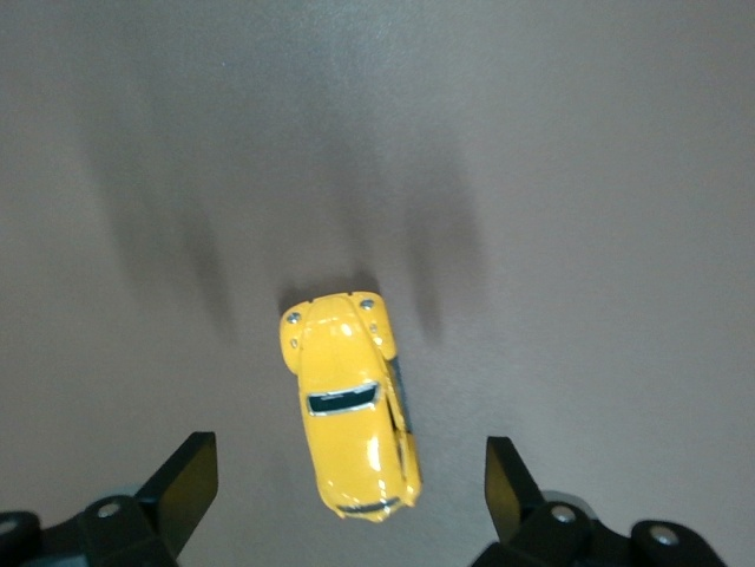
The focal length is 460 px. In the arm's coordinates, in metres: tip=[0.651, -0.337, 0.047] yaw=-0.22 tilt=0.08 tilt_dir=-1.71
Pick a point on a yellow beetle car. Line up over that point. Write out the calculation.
Yellow beetle car: pixel (336, 337)
Spot straight below the gripper: (355, 437)
Error right in the image: about -0.007 m
Error up in the image: about 0.039 m
Image right, in the arm's axes = (cos(yaw), sin(yaw)) = (cos(-0.22), sin(-0.22)) = (0.976, -0.218)
Image up, in the arm's axes = (-sin(yaw), cos(yaw)) = (0.218, 0.976)
Move = error right * image right + error up * image up = -0.007 * (0.976, -0.218) + 0.039 * (0.218, 0.976) = (0.002, 0.040) m
Target = tip + move = (0.651, -0.337) + (0.002, 0.040) = (0.653, -0.297) m
Length of the move = sqrt(0.002^2 + 0.040^2) = 0.040 m
Lined up before the move (within 0.02 m)? 0.040 >= 0.02, so no
